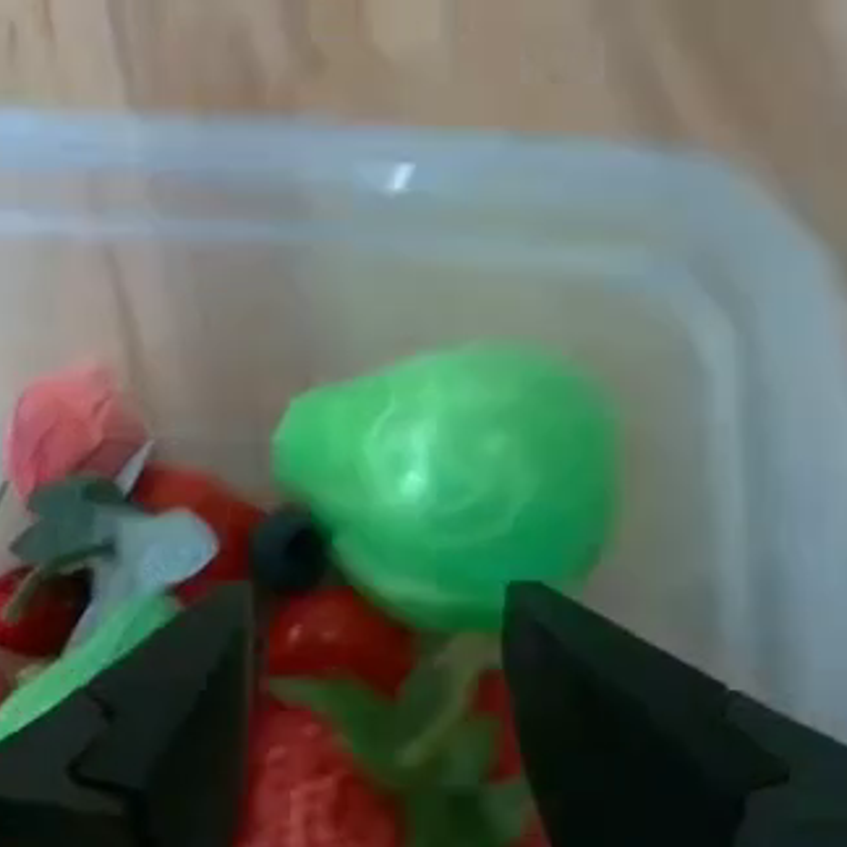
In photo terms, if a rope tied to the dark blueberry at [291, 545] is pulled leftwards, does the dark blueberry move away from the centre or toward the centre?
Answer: Away from the centre.
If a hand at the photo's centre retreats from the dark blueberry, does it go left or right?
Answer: Right.
